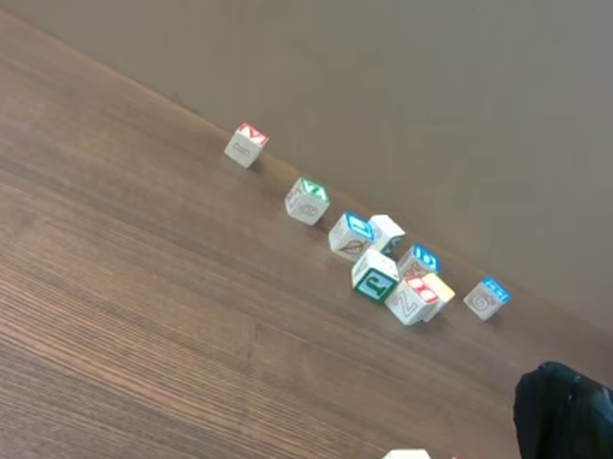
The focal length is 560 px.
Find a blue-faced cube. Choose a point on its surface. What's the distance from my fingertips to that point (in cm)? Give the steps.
Where the fingertips would meet: at (257, 393), depth: about 9.5 cm
Blue-faced cube: at (372, 270), depth: about 48.5 cm
Forward = object depth - fingertip depth = 48.5 - 9.5 = 39.0 cm
Right of the fingertips: about 9.6 cm
Down from the fingertips: about 3.1 cm
Straight-line distance = sqrt(forward^2 + right^2 + down^2) = sqrt(39.0^2 + 9.6^2 + 3.1^2) = 40.3 cm
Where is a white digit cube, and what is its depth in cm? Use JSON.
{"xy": [307, 196], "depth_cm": 53.6}
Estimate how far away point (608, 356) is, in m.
0.68
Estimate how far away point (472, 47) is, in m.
0.57
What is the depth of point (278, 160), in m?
0.63
